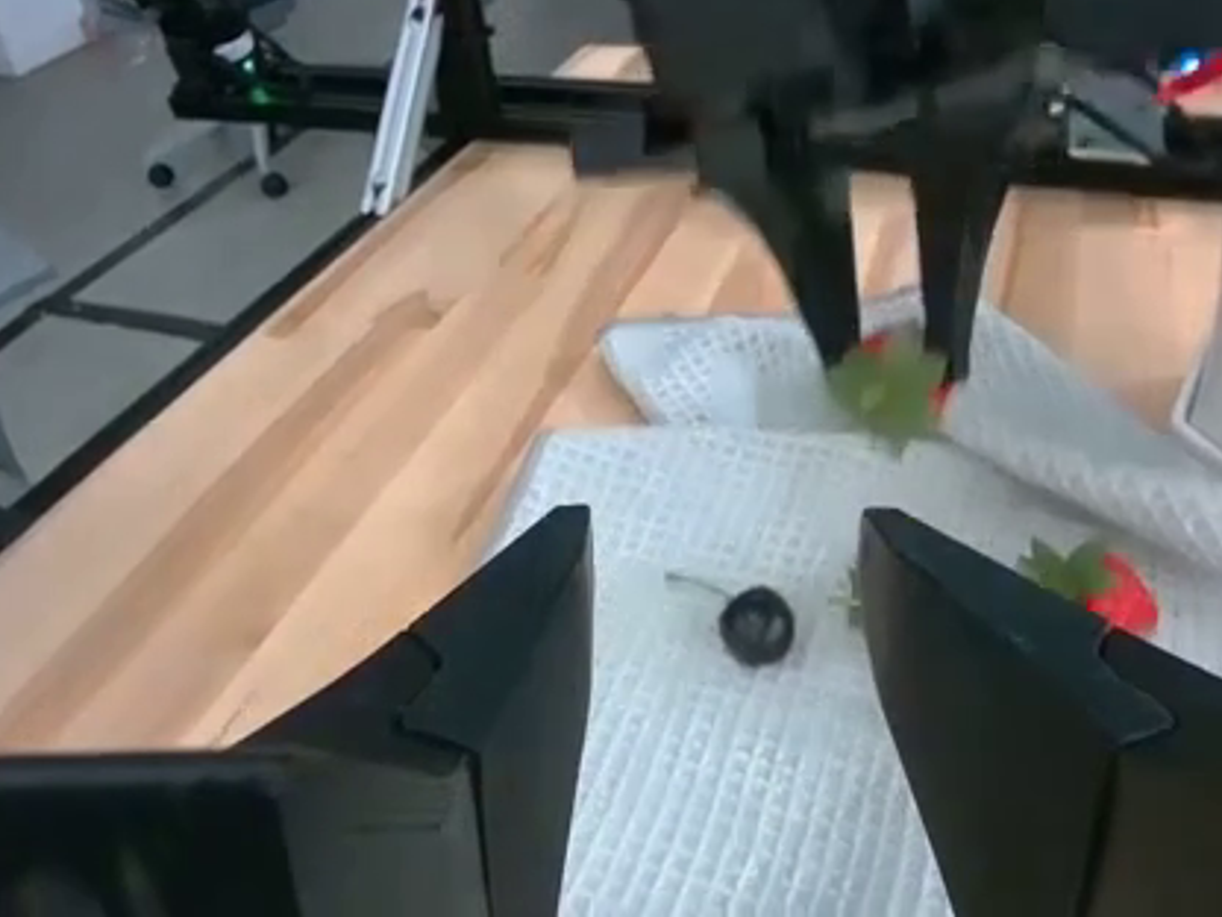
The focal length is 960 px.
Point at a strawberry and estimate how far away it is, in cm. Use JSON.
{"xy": [1085, 574], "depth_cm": 30.4}
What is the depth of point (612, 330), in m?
0.453
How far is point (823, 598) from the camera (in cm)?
33.4
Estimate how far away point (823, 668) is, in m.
0.314
